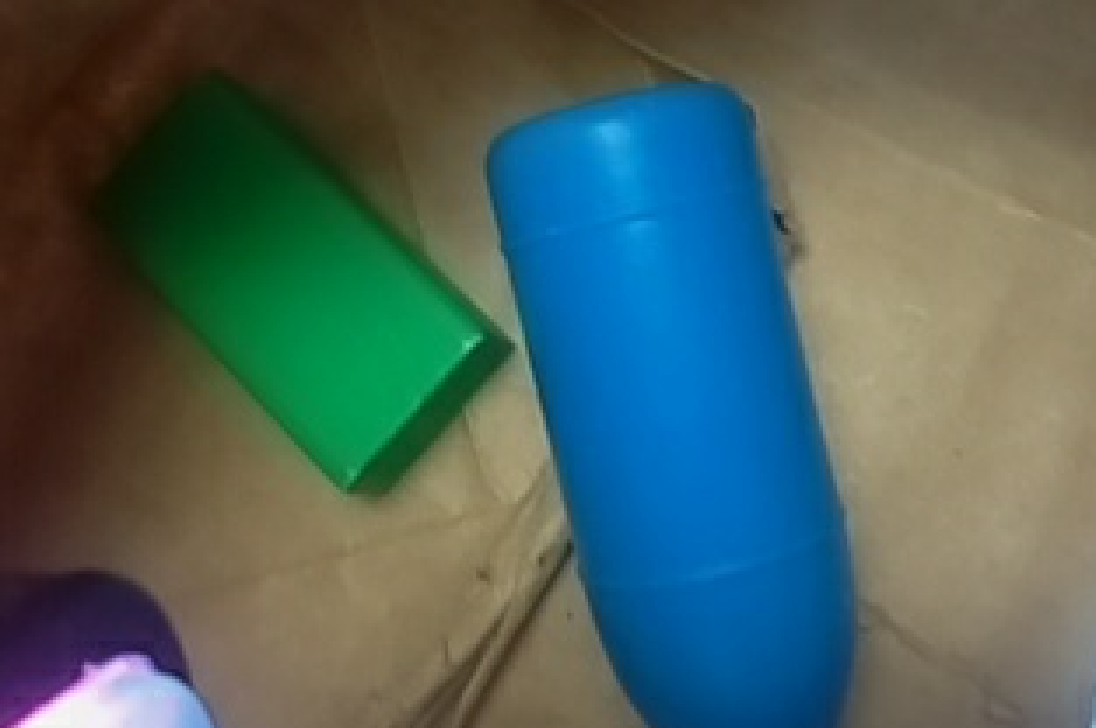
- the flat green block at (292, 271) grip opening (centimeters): 3.1
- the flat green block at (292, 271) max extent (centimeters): 6.3
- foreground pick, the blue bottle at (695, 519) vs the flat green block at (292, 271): blue bottle
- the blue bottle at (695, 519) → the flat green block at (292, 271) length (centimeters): 6.9
